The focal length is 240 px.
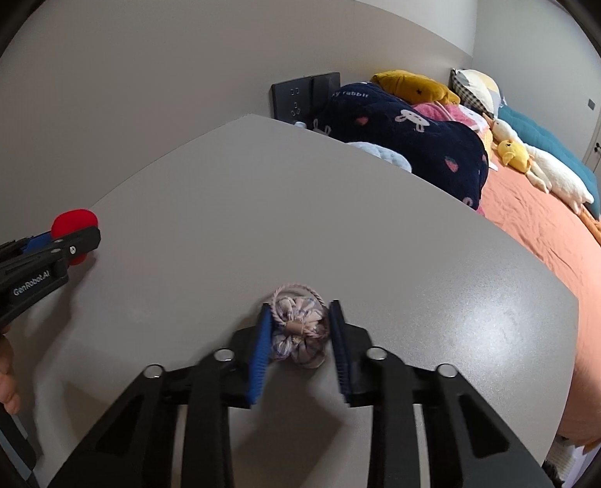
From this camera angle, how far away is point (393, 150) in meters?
0.286

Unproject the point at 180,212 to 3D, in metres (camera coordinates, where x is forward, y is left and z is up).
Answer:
(0.185, 0.103, 0.027)

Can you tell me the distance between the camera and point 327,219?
171 mm

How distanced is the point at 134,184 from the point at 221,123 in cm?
14.7

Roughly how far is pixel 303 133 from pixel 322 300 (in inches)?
8.19

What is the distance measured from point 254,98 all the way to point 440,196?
0.946 feet

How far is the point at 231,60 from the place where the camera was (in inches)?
9.37

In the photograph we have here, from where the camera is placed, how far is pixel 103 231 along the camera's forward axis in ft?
0.587

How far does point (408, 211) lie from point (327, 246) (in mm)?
75

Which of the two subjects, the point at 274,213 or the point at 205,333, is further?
the point at 274,213

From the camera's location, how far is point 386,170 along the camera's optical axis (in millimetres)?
209

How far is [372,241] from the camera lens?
0.517ft

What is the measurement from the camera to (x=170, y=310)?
12.9 centimetres

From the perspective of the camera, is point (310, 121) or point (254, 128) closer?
point (254, 128)

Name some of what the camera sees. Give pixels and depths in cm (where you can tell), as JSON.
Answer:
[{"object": "small pale lilac hair scrunchie", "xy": [297, 331], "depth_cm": 10.6}, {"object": "orange sheet", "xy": [541, 222]}, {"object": "black socket panel", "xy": [301, 96], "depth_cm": 35.6}, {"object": "table", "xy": [301, 203], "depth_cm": 18.3}, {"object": "navy blanket", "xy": [398, 137], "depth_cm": 28.3}]

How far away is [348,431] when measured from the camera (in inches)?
3.40

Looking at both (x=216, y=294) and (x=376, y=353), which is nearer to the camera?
(x=376, y=353)

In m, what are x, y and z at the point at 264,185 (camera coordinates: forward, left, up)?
(0.201, 0.031, 0.051)
